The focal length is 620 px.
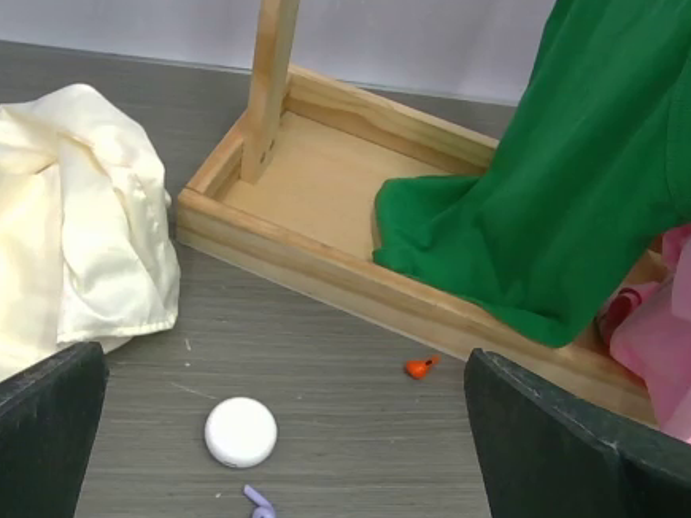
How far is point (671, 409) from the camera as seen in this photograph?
414 mm

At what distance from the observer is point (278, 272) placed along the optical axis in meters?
0.520

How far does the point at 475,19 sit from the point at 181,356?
1.693 ft

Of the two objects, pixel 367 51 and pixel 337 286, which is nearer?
pixel 337 286

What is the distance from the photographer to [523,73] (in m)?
0.792

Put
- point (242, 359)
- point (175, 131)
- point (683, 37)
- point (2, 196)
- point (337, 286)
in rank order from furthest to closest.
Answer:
point (175, 131) → point (337, 286) → point (242, 359) → point (2, 196) → point (683, 37)

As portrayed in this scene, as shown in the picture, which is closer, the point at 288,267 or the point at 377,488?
the point at 377,488

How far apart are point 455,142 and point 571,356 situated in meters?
0.257

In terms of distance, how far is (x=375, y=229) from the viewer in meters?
0.580

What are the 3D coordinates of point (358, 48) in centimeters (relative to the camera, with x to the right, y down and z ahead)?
(1.4, -24.5, 74.1)

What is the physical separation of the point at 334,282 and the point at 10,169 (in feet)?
0.852

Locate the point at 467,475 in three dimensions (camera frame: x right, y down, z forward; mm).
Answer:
(88, 156, 449)

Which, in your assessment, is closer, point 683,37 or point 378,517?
point 683,37

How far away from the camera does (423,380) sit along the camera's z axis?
494 mm

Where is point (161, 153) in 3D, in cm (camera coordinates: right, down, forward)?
(-18.0, -10.3, 59.8)

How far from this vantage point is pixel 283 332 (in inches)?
19.36

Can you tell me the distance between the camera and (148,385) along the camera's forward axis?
436mm

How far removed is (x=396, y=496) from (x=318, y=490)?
0.179 feet

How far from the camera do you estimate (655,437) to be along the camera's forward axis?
0.095 m

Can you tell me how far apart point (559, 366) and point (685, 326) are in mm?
111

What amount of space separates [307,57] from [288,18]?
0.873 ft

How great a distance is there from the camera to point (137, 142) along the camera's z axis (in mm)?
441

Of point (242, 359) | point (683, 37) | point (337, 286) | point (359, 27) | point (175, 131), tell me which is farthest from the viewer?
point (359, 27)
